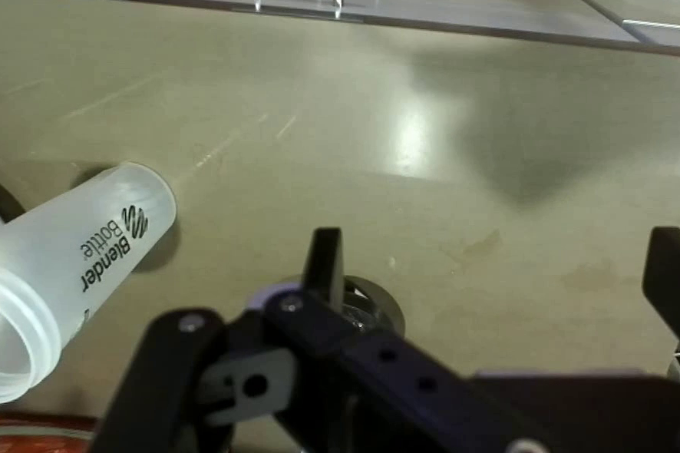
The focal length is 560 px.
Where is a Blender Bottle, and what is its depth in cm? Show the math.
Position in the image: (78, 248)
Edges: (9, 222), (70, 342)
Size in pixels = √((70 - 9)² + (342 - 222)²) = 135 px
True size ≈ 8.7 cm
Depth = focal length × true size / size in pixels = 560 × 8.7 / 135 = 36.1 cm
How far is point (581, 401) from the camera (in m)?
0.091
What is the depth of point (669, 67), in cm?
38.6
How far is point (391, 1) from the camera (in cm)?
53.2
